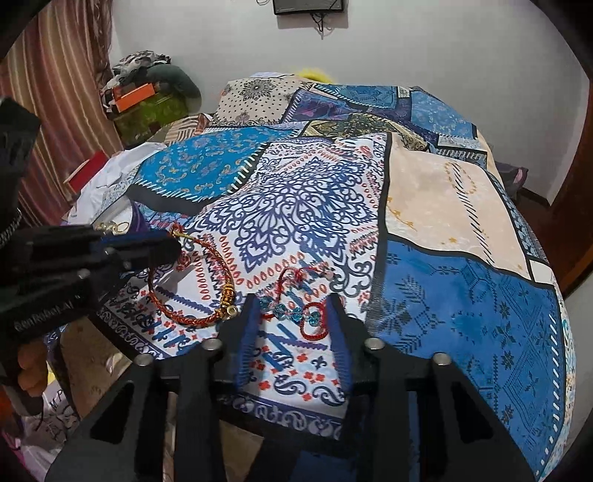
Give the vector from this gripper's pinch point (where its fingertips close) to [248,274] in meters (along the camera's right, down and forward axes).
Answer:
(-0.025, -0.019, 0.008)

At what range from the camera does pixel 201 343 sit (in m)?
0.079

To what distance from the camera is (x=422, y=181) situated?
0.209 metres

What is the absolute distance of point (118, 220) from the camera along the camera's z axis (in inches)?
8.62

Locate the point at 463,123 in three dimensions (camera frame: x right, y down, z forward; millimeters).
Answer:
(493, -346, 435)

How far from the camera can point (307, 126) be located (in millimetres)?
404

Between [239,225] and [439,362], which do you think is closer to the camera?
[439,362]

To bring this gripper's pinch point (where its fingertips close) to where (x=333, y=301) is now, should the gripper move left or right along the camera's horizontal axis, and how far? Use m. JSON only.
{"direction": "right", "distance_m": 0.021}

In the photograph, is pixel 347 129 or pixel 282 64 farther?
pixel 282 64

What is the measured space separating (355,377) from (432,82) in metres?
1.545

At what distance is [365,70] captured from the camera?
100.5 centimetres

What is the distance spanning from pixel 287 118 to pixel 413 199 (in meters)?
0.466

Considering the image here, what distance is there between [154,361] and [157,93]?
176.0cm

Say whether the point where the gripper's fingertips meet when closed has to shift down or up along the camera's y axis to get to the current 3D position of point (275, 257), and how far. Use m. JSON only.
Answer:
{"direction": "up", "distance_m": 0.029}

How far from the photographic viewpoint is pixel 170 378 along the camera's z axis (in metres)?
0.062

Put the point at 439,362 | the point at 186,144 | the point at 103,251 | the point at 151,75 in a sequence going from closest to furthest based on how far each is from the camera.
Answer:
the point at 439,362, the point at 103,251, the point at 186,144, the point at 151,75

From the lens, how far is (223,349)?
0.078 metres

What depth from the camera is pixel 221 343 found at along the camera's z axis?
0.260 ft

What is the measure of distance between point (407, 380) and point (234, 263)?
117 mm

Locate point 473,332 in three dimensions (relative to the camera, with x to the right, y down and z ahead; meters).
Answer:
(0.107, 0.050, 0.093)

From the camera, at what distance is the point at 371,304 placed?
0.115m

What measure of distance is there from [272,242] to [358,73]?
1.424m

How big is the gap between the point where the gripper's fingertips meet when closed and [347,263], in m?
0.043

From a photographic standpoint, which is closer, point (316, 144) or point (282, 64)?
point (316, 144)

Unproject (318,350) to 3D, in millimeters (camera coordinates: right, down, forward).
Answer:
(14, 49, 100)

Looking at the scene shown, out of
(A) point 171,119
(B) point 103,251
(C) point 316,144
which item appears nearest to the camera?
(B) point 103,251
